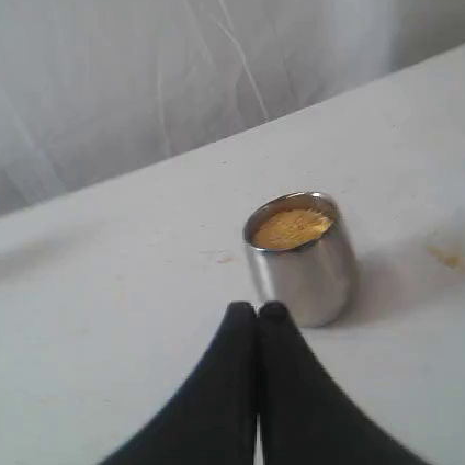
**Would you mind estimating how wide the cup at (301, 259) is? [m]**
Something like 0.067 meters.

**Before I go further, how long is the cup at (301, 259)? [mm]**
Probably 96 millimeters.

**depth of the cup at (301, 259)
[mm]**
It's roughly 330 millimeters from the lens.

